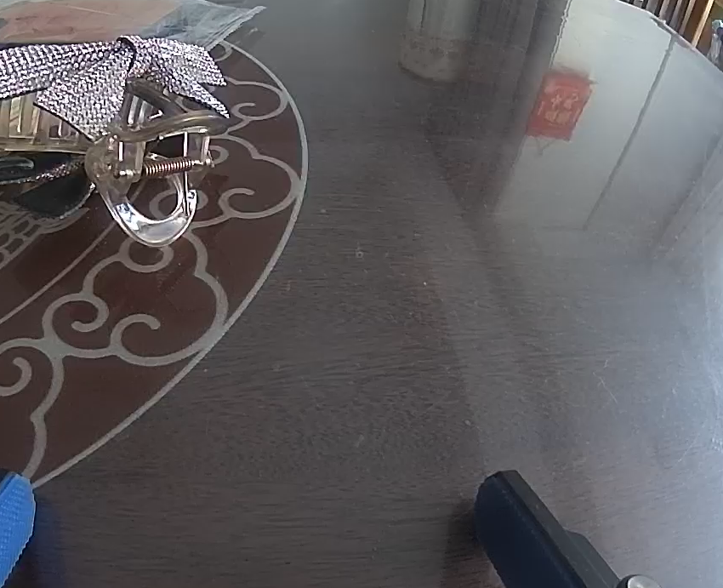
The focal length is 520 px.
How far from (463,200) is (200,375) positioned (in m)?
0.118

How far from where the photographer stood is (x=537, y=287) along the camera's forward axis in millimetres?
174

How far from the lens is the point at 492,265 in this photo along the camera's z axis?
0.177m

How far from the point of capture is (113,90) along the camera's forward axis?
132mm

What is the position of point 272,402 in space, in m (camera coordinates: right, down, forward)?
(-0.022, 0.028, 0.131)

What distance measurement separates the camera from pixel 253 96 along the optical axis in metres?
0.224

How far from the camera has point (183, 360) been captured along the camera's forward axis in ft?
0.441

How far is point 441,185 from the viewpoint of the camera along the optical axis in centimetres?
20.0

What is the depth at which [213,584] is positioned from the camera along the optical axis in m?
0.100

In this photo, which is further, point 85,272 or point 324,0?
point 324,0

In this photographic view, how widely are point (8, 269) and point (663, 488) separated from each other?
0.219 meters

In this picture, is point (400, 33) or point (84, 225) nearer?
point (84, 225)

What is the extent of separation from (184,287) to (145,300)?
0.012m

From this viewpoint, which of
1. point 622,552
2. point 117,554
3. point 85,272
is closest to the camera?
point 117,554

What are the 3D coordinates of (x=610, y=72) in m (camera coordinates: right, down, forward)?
(0.189, -0.160, 0.331)

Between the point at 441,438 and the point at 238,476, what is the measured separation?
5.3 centimetres

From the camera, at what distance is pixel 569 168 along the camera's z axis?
22.8 centimetres

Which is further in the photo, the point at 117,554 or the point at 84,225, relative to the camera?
the point at 84,225

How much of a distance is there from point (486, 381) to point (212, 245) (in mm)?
94

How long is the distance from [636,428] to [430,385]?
71 mm

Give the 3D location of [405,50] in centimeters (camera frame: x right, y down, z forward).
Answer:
(3.1, -13.9, 28.1)

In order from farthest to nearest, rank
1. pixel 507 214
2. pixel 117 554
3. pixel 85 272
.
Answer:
pixel 507 214, pixel 85 272, pixel 117 554

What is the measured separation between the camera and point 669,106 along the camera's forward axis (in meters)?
0.320
